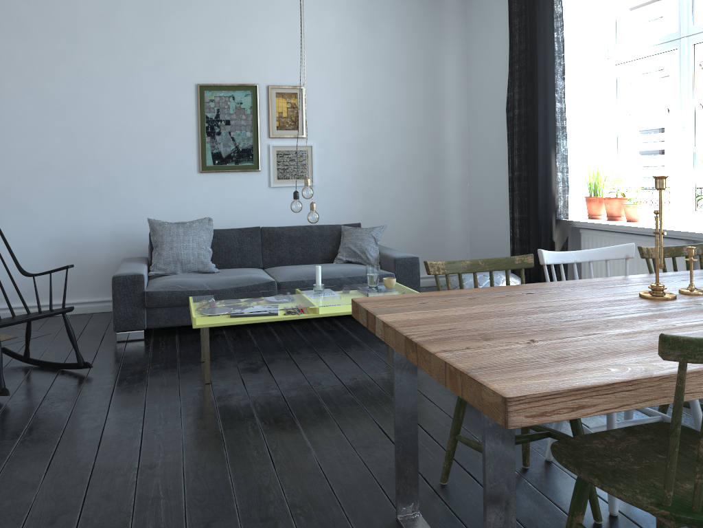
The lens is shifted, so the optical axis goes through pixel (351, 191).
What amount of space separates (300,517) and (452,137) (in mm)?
4745

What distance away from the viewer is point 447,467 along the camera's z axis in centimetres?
221

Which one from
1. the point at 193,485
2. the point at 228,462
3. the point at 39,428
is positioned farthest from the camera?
the point at 39,428

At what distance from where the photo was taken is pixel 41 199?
520 cm

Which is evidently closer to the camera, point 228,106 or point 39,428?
point 39,428

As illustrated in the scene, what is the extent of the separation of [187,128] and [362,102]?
170 centimetres

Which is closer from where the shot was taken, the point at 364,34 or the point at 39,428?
the point at 39,428

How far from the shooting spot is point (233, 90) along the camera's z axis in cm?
564

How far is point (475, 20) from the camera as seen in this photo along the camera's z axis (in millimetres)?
6130

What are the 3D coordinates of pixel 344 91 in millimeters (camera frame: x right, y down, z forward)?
(-64, -992, 5961)

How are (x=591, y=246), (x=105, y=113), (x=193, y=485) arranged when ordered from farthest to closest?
(x=105, y=113) > (x=591, y=246) > (x=193, y=485)

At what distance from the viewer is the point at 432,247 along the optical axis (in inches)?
246

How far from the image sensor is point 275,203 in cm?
578

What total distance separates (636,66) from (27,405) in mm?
4681

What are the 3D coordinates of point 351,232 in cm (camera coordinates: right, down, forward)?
(0, 37, 542)

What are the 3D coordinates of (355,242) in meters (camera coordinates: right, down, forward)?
(0.03, 0.44, 5.33)

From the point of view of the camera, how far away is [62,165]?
206 inches

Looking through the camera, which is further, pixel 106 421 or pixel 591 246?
pixel 591 246

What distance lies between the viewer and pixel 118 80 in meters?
5.36

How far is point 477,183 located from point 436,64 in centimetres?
130

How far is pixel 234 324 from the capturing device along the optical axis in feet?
11.0

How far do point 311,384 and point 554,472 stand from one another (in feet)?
4.73

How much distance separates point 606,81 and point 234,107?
3.27 metres
